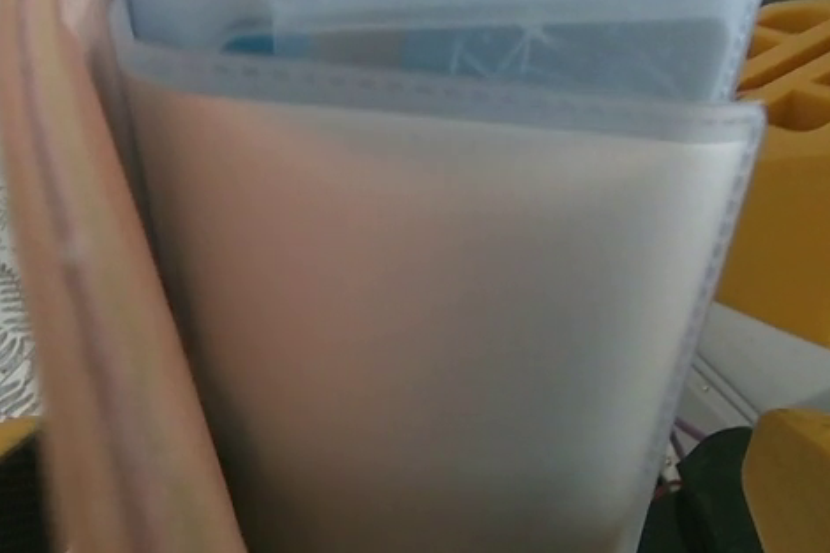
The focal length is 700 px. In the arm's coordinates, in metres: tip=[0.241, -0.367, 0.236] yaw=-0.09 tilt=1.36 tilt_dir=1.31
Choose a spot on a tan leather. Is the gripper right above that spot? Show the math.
Tan leather: at (145, 515)
Going straight down, the gripper lands: below the image
Error right in the image ≈ -0.038 m
Error up in the image ≈ -0.026 m, after correcting for the viewing angle (in raw pixels, the point is above the landing spot)
Image right, in the arm's axes = (cos(yaw), sin(yaw)) = (cos(-0.09), sin(-0.09)) = (0.996, -0.090)
Image up, in the arm's axes = (-sin(yaw), cos(yaw)) = (0.090, 0.996)
Move = error right × image right + error up × image up = -0.038 × (0.996, -0.090) + (-0.026) × (0.090, 0.996) = (-0.040, -0.022) m
Target = tip + move = (0.241, -0.367) + (-0.040, -0.022) = (0.201, -0.389) m
Length of the move = √((-0.040)² + (-0.022)²) = 0.046 m
Lined up (within 0.02 m)? 0.046 ≥ 0.02, so no
